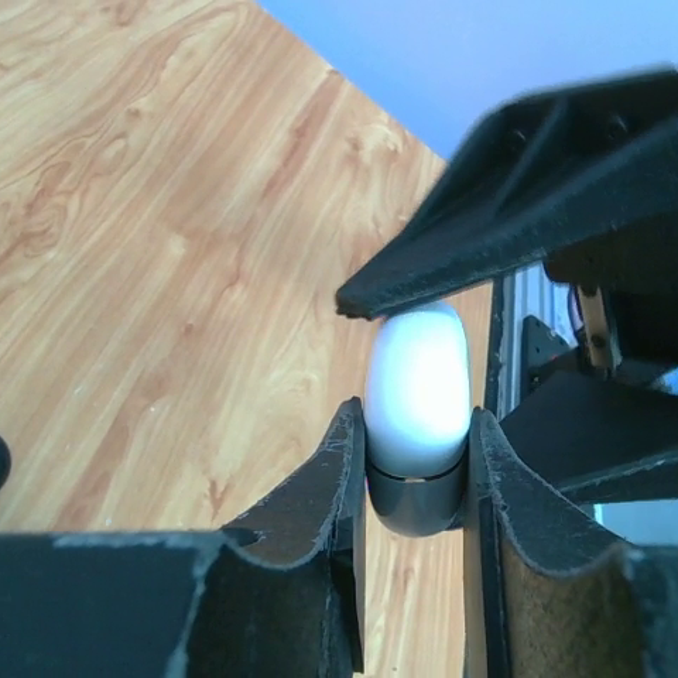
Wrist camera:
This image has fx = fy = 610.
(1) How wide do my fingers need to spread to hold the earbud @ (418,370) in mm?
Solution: 21
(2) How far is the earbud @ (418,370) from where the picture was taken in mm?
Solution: 123
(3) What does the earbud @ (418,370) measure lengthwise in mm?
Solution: 49
